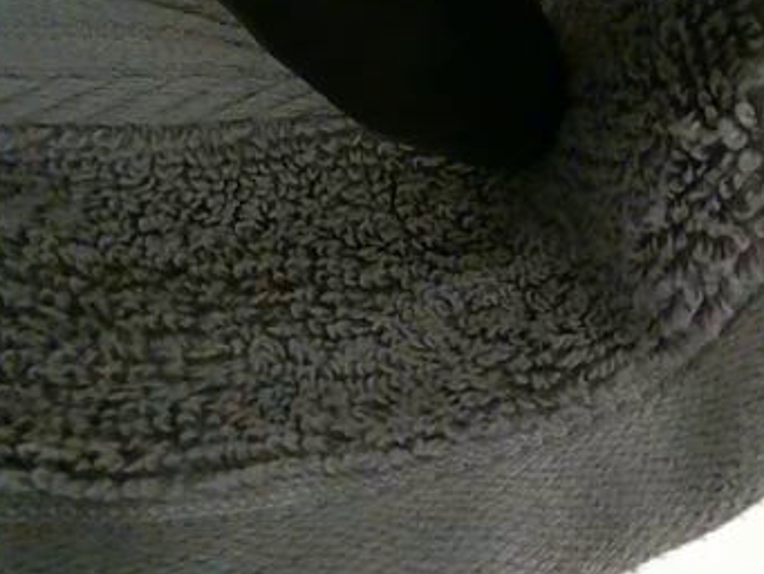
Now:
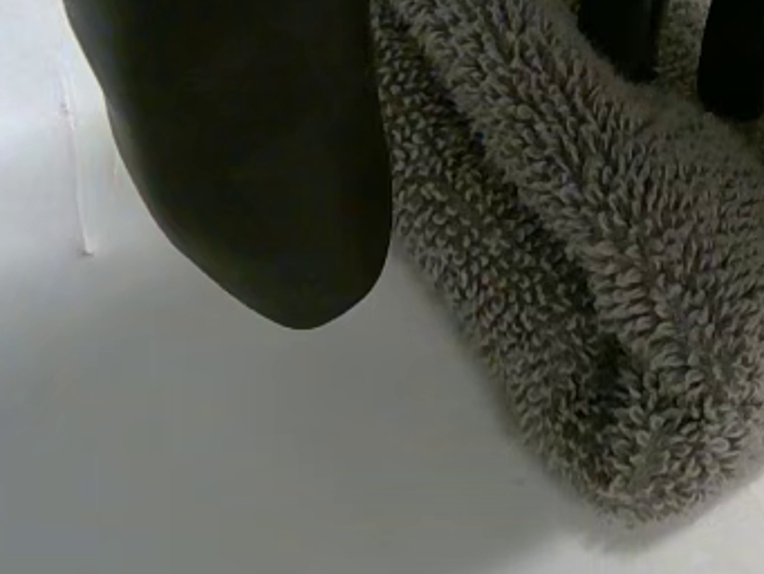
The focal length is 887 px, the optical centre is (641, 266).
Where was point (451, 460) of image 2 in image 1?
out of view
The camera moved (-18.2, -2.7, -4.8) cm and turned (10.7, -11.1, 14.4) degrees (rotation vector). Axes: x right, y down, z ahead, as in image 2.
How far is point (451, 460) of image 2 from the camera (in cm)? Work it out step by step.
In image 1: out of view, so can't triangulate
Depth by eye ≈ 17.7 cm
